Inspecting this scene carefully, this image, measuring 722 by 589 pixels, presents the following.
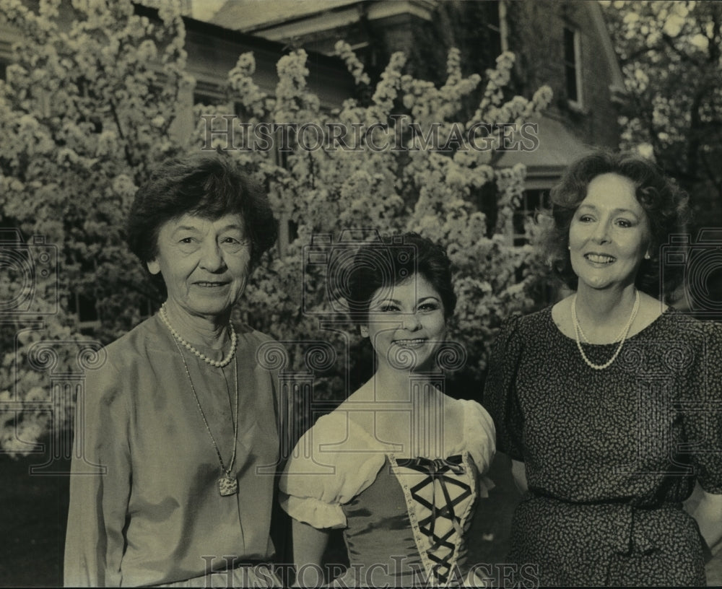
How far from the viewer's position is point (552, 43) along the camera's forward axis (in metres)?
3.49

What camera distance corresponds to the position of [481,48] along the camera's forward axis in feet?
11.3

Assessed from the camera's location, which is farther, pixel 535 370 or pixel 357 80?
pixel 357 80

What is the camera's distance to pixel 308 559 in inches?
83.1

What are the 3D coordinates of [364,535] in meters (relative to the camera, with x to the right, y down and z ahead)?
(0.01, 0.70, 2.10)

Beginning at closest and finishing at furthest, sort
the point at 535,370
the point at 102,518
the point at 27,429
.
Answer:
the point at 102,518 < the point at 535,370 < the point at 27,429

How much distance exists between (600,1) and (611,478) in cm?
239

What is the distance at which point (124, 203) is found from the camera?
125 inches

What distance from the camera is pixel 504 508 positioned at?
400 centimetres

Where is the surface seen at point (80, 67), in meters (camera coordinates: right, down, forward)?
(-1.20, -0.97, 3.08)

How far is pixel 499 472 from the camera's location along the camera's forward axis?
2.55 m

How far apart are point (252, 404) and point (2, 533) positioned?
186 centimetres

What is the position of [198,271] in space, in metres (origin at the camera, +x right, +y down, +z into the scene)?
(-0.46, -0.06, 2.03)

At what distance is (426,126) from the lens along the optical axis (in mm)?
3424

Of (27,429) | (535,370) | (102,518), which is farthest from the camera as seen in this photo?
(27,429)

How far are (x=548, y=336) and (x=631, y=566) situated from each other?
28.5 inches

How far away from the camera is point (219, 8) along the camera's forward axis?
120 inches

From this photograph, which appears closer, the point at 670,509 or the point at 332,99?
the point at 670,509

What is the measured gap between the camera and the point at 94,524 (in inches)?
75.7

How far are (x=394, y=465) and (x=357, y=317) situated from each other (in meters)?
0.46

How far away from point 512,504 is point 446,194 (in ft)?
5.79

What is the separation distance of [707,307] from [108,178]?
8.75ft
